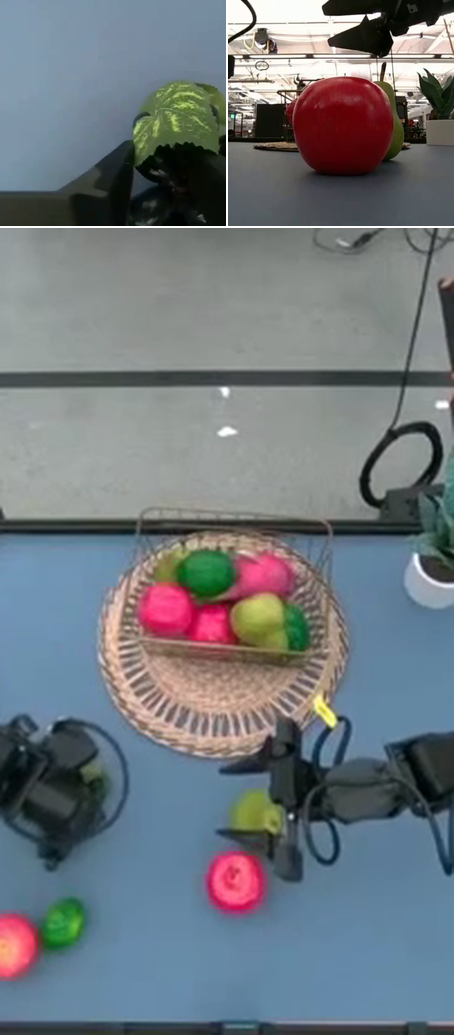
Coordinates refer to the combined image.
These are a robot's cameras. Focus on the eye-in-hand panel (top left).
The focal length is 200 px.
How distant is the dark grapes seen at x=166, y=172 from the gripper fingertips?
about 0.017 m
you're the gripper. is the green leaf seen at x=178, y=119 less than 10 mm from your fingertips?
no
